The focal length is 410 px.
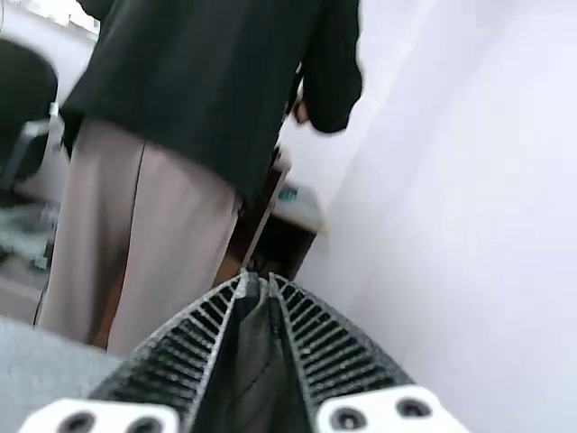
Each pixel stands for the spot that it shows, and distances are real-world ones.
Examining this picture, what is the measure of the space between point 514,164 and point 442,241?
0.780 feet

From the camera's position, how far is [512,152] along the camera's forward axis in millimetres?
867

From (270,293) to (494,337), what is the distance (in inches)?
34.19

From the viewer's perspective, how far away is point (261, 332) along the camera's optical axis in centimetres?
12.1

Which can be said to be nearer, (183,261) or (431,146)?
(183,261)

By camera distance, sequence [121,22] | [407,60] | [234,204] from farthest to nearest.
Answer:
[407,60]
[234,204]
[121,22]

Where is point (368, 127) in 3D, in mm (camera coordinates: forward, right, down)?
(1239, 274, -253)

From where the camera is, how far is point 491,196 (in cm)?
89.5

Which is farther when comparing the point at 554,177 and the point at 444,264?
the point at 444,264

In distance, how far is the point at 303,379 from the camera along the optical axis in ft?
0.278

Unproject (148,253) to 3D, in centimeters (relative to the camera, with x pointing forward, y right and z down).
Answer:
(65.1, -20.5, 6.7)

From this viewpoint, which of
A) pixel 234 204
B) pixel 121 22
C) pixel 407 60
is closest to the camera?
pixel 121 22

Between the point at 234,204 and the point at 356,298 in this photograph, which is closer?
the point at 234,204

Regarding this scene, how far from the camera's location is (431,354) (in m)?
0.974

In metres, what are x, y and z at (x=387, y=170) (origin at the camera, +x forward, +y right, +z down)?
(1.192, 0.319, -0.121)

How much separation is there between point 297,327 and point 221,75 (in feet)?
1.765

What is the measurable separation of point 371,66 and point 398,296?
2.168 feet

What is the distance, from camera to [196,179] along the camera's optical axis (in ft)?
2.029

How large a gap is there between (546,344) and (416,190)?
47.1 centimetres

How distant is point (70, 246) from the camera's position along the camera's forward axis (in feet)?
2.157

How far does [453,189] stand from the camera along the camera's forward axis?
986mm

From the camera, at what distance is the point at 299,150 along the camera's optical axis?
140.3 cm

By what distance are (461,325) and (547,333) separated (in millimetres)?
192
